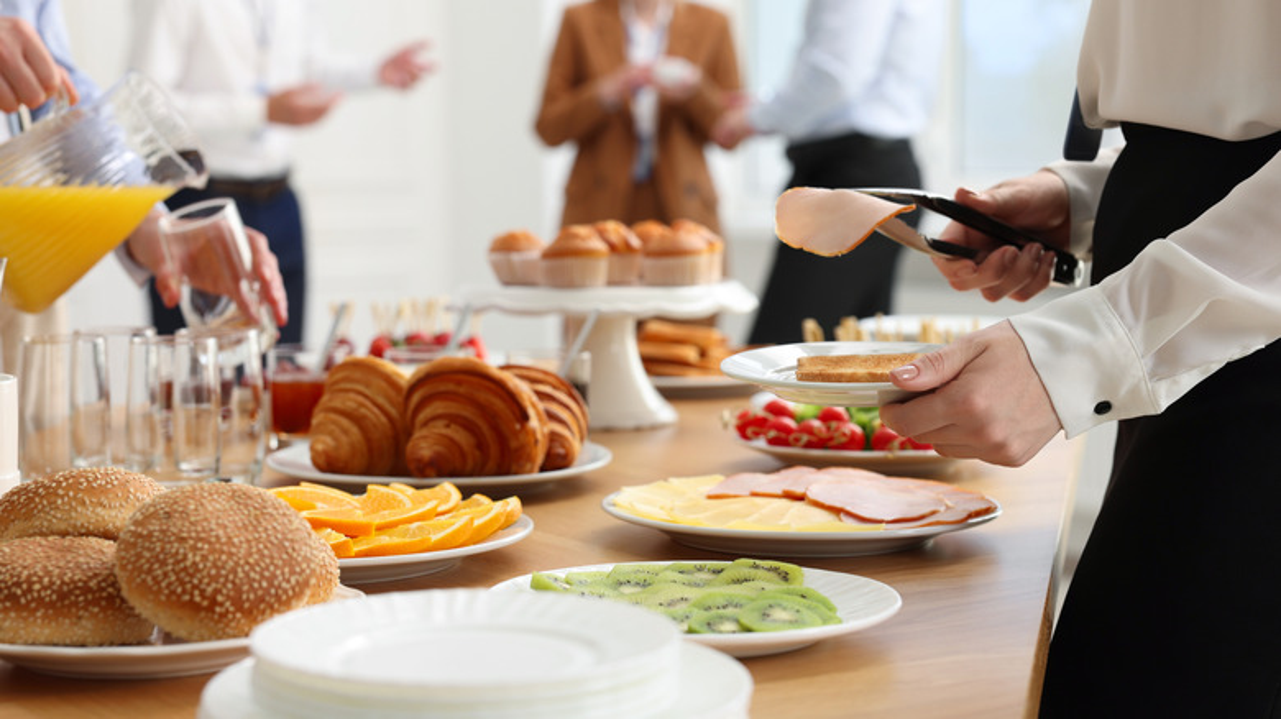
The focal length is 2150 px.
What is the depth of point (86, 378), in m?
1.698
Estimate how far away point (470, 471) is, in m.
1.695
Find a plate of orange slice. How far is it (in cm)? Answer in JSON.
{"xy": [404, 527], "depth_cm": 140.4}
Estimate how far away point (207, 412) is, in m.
1.678
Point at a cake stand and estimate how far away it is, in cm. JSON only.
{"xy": [616, 337], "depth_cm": 216.8}
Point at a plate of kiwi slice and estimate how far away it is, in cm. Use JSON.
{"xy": [731, 598], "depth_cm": 125.8}
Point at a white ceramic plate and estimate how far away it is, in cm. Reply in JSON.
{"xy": [830, 583], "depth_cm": 132.3}
